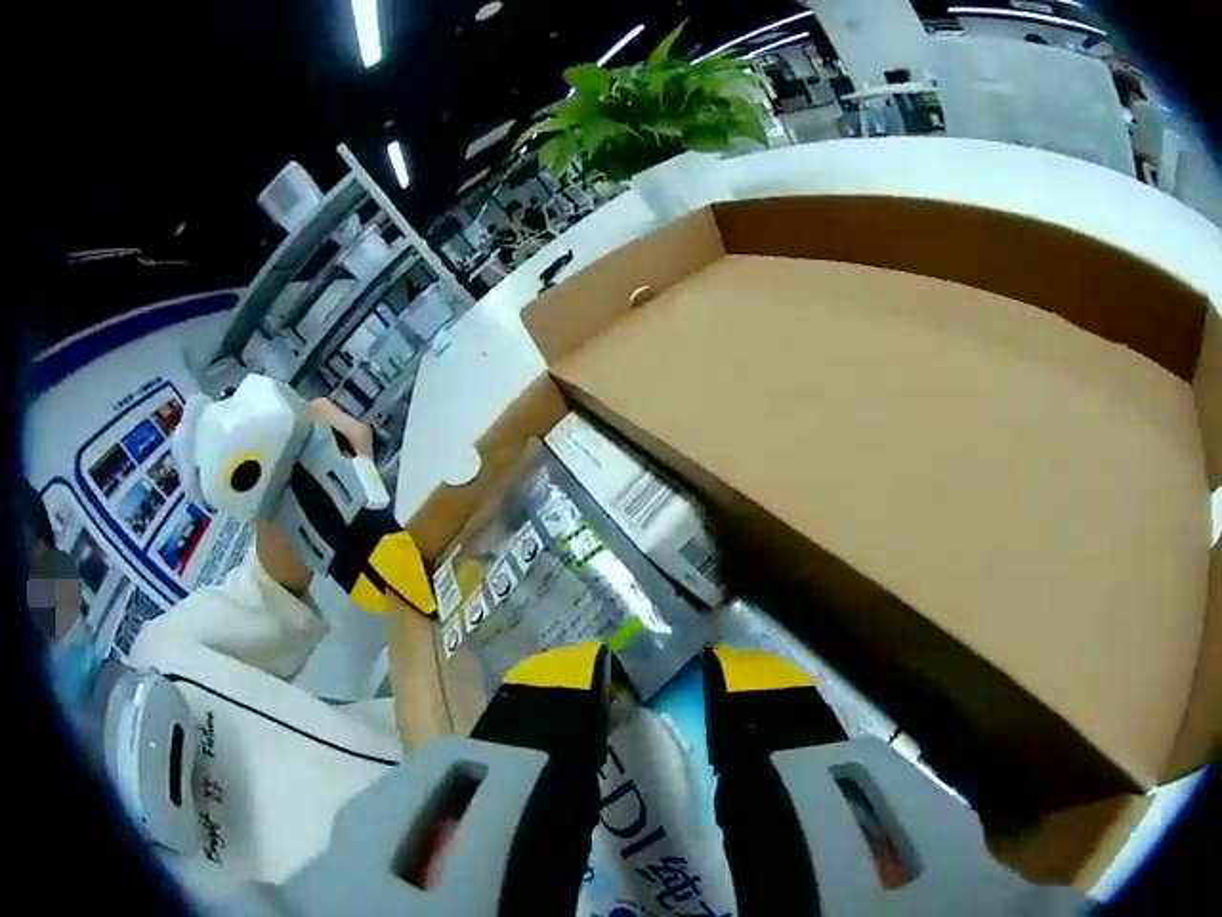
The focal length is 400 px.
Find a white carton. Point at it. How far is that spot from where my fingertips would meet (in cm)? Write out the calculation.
Where the fingertips would meet: at (677, 631), depth ≈ 12.8 cm
White carton: at (655, 514), depth ≈ 14.3 cm
Forward = object depth − fingertip depth = 14.3 − 12.8 = 1.5 cm
Right of the fingertips ≈ -0.7 cm
Down from the fingertips ≈ -3.9 cm
Straight-line distance = √(forward² + right² + down²) = √(1.5² + (-0.7)² + (-3.9)²) = 4.2 cm
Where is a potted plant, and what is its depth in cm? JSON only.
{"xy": [642, 125], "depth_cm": 38.6}
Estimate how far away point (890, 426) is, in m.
0.092
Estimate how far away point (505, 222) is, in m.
4.370
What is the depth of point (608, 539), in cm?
15.1
